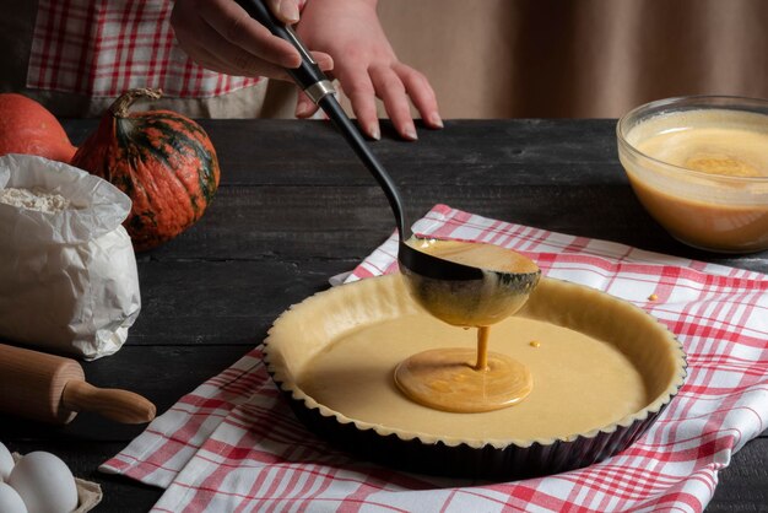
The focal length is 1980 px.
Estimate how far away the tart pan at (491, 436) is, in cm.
133.0
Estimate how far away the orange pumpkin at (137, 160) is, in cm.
155.8
